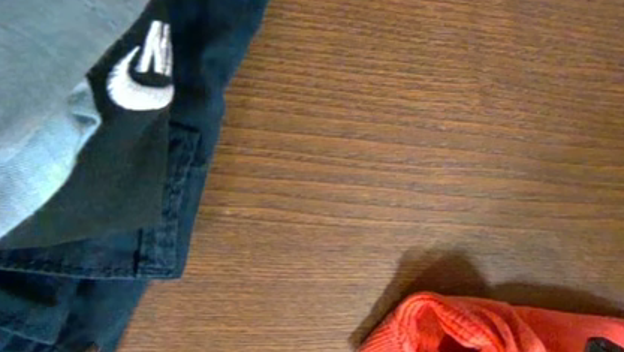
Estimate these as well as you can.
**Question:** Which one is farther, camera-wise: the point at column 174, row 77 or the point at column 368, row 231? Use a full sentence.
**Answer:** Looking at the point at column 174, row 77 and the point at column 368, row 231, the one further back is the point at column 368, row 231.

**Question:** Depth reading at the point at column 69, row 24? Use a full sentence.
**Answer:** The point at column 69, row 24 sits 3.9 in from the camera.

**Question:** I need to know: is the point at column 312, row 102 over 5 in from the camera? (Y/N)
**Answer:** Y

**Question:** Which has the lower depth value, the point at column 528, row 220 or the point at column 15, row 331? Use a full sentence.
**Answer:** In the comparison between the point at column 528, row 220 and the point at column 15, row 331, the closer to the camera is the point at column 15, row 331.

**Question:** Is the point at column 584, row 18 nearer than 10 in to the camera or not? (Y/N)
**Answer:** Y

